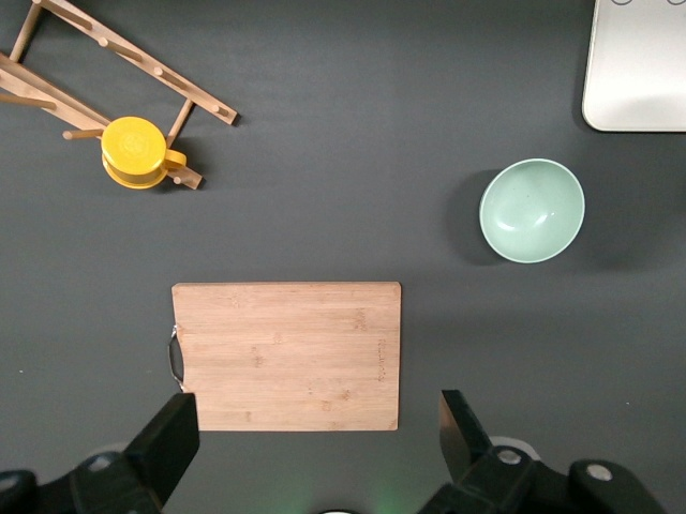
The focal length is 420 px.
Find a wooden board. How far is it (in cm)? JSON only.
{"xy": [284, 356], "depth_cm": 62.2}
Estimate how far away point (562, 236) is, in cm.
54.8
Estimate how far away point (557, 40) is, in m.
0.534
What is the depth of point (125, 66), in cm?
54.4
